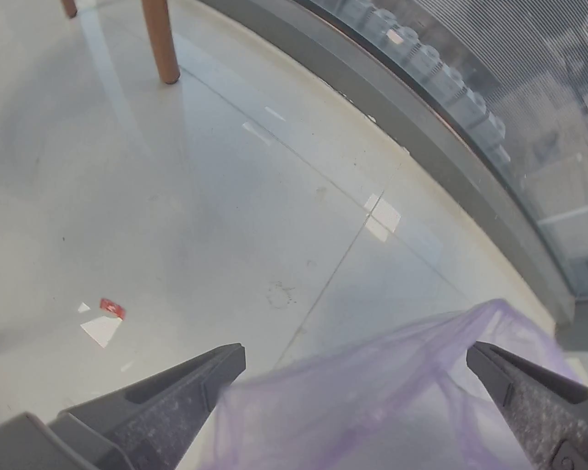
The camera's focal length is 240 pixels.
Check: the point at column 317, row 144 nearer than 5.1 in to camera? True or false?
False

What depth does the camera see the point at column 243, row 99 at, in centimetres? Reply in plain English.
The estimated depth of the point at column 243, row 99 from the camera is 28.3 cm.

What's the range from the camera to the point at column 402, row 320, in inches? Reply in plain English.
From the lens, the point at column 402, row 320 is about 10.7 in away.

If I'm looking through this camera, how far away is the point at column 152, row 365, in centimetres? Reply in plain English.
The depth of the point at column 152, row 365 is 20.7 cm.

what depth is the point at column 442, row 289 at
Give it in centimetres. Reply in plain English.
The distance between the lens and the point at column 442, row 289 is 29.5 cm.

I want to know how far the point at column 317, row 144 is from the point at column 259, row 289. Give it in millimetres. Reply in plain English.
Going straight from the point at column 317, row 144 to the point at column 259, row 289 covers 189 mm.

